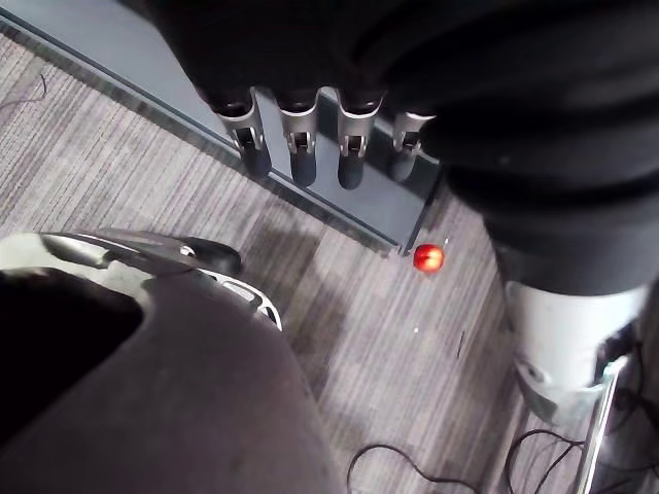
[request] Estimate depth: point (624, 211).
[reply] 6.1 centimetres
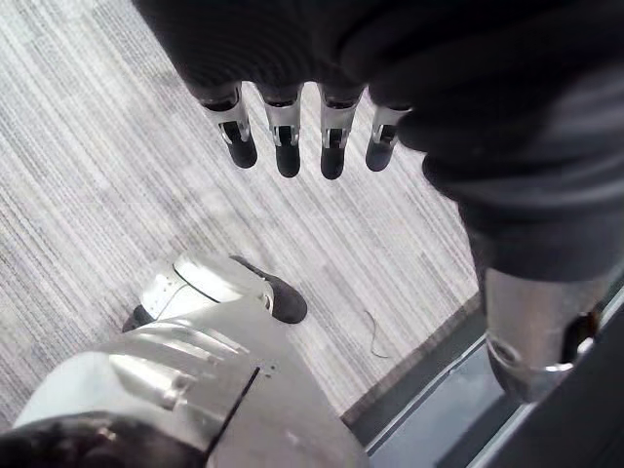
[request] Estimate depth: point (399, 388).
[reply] 55.4 centimetres
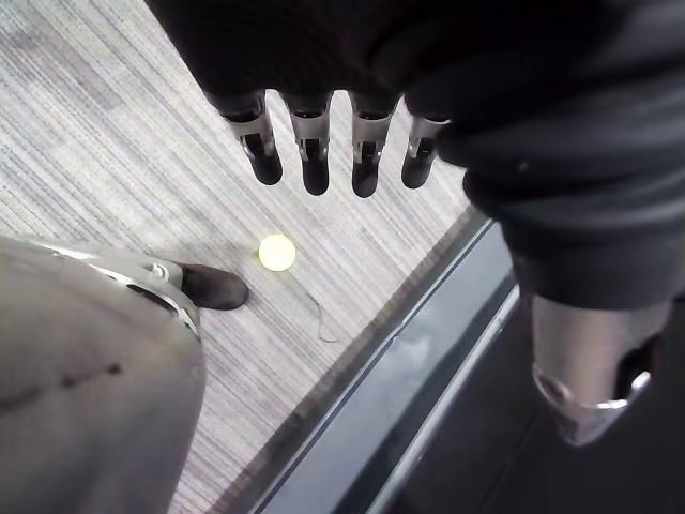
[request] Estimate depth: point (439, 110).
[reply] 6.5 centimetres
